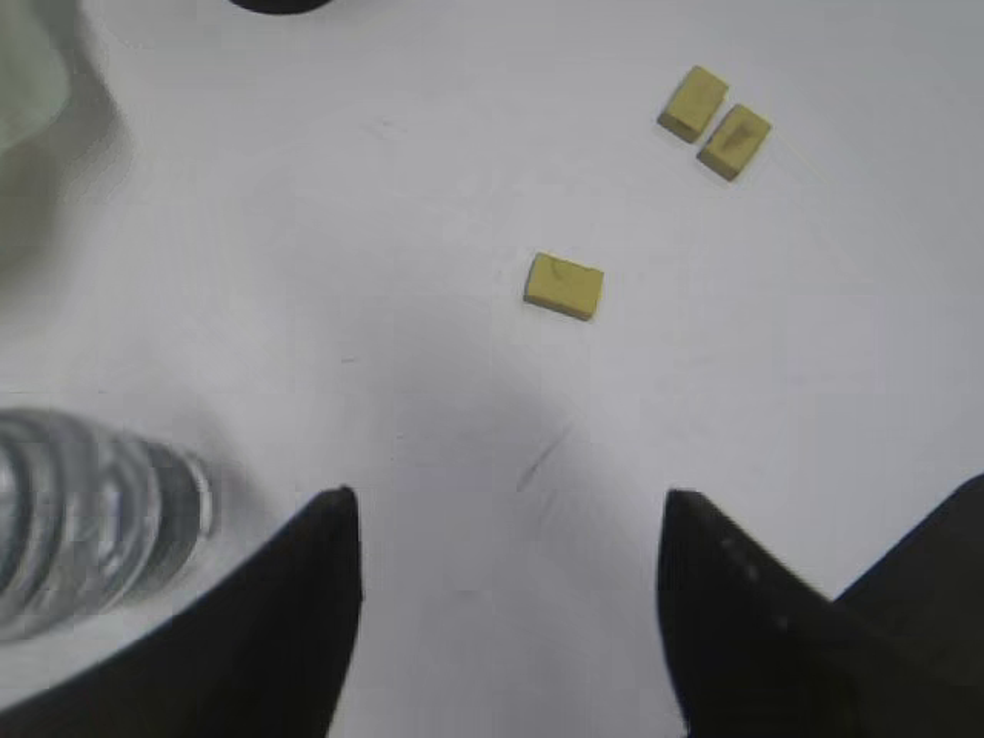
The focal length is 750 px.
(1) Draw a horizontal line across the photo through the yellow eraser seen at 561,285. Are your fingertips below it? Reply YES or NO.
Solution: YES
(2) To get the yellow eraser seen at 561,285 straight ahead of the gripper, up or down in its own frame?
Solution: down
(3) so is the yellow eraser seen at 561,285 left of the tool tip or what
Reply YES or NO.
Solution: NO
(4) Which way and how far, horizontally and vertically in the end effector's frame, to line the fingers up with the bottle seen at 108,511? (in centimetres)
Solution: left 9.8cm / down 3.1cm
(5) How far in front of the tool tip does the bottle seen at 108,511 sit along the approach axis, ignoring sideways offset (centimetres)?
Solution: 6.2cm
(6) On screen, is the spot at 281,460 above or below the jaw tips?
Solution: above
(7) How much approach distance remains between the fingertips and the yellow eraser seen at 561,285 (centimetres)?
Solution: 22.0cm
